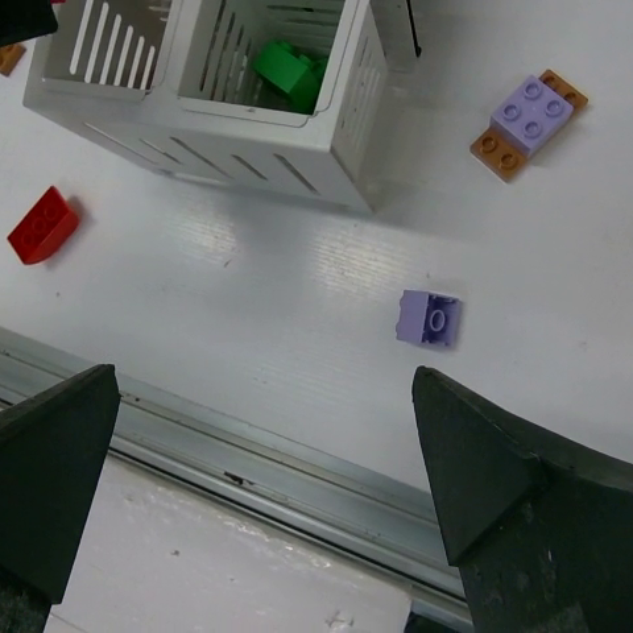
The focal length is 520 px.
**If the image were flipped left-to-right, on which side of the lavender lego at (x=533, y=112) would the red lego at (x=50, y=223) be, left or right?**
right

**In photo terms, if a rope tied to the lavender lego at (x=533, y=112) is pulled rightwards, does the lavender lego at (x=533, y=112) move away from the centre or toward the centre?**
away from the centre

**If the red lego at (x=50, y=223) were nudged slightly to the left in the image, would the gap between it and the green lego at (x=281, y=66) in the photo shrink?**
no

